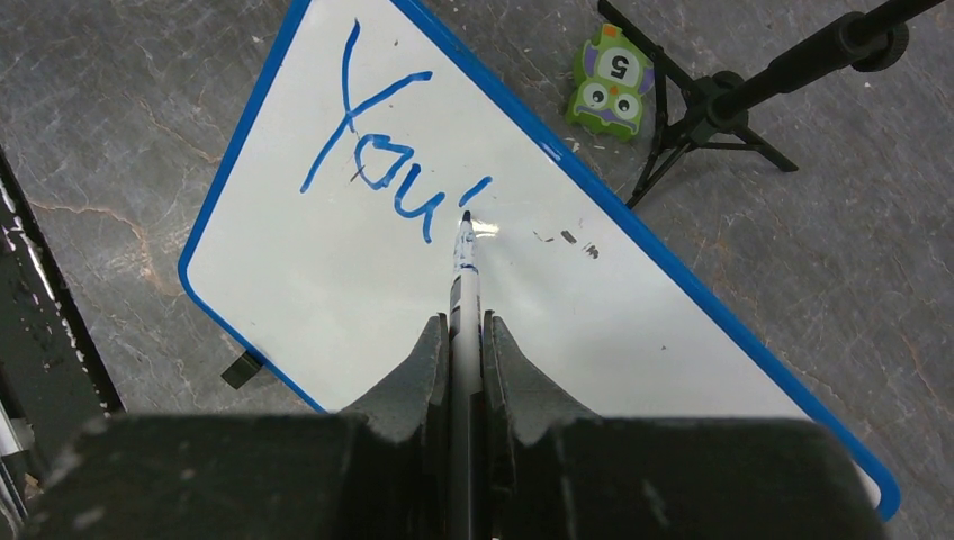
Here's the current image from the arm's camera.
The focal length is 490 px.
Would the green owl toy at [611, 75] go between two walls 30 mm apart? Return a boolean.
false
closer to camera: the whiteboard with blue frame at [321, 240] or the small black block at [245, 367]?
That would be the whiteboard with blue frame.
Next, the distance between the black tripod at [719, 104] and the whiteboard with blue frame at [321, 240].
That's roughly 229 mm.
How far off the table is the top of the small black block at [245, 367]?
Its top is 32 mm up.
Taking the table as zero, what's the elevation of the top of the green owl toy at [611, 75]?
Its top is 18 mm up.
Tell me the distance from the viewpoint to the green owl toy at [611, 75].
327 mm from the camera.
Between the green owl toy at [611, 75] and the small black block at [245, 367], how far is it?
It's about 294 mm.
